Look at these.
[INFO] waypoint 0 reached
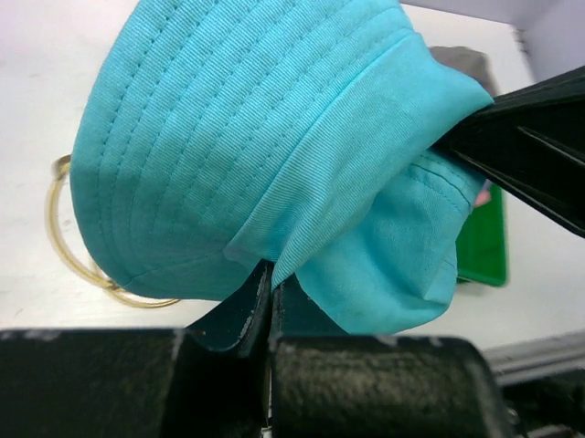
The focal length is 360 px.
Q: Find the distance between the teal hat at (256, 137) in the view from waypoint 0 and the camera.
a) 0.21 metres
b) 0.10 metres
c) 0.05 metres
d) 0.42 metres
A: b) 0.10 metres
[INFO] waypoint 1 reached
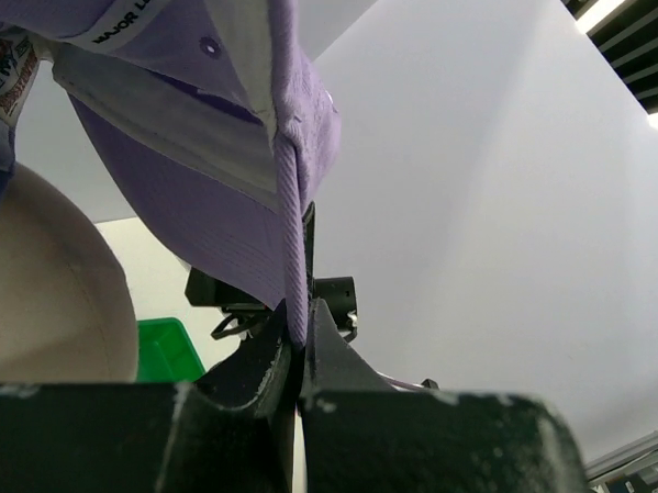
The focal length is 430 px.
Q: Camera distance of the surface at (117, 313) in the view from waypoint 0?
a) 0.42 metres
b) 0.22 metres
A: a) 0.42 metres
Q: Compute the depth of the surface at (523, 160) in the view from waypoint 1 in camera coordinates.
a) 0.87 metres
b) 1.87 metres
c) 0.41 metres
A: a) 0.87 metres
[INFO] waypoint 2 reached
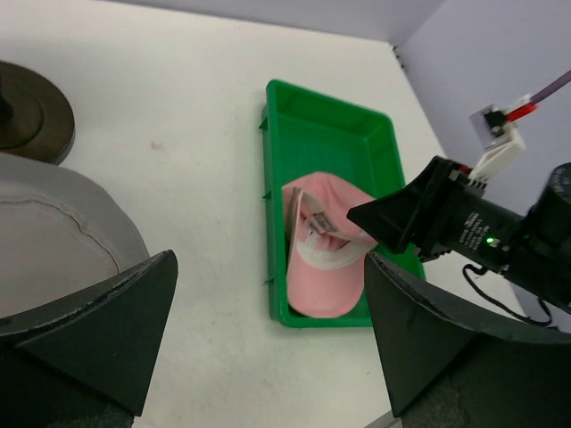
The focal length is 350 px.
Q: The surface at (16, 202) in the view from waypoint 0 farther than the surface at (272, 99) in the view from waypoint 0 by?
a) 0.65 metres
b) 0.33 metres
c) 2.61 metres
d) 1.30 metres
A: b) 0.33 metres
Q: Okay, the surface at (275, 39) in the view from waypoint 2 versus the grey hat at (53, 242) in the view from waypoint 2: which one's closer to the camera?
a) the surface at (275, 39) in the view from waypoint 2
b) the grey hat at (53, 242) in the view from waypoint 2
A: b) the grey hat at (53, 242) in the view from waypoint 2
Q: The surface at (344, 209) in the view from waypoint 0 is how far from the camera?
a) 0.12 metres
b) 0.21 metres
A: a) 0.12 metres
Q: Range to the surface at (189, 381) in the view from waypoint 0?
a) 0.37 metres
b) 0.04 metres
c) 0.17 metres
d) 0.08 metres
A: b) 0.04 metres
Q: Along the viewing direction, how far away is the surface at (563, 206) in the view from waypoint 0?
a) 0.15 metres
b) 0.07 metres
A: a) 0.15 metres
